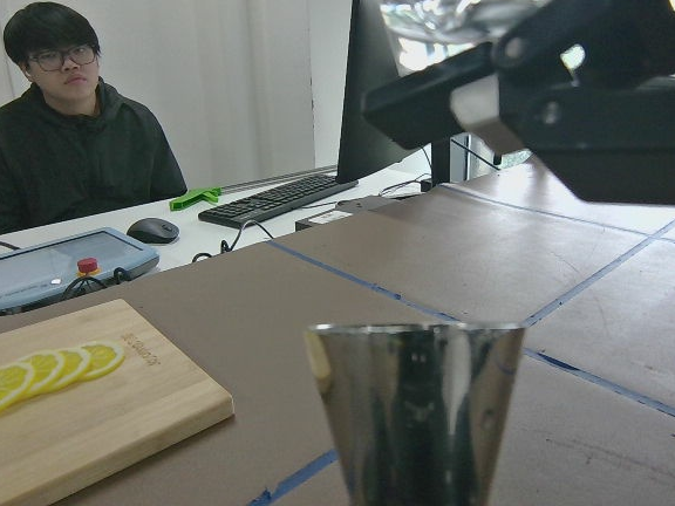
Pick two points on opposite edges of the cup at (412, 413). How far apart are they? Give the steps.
Actual span: about 4.4 cm
Endpoints: (326, 413), (508, 413)
Span in the image = 508 - 326 = 182 px
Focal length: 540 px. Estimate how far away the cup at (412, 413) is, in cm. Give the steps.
Distance from the camera = focal length * actual span / span in the image = 540 * 4.4 / 182 = 13.1 cm
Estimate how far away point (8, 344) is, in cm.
49.3
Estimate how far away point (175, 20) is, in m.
2.568
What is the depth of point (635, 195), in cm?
10.5
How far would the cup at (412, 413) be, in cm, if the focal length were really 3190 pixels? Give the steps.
Distance from the camera = focal length * actual span / span in the image = 3190 * 4.4 / 182 = 77.1 cm
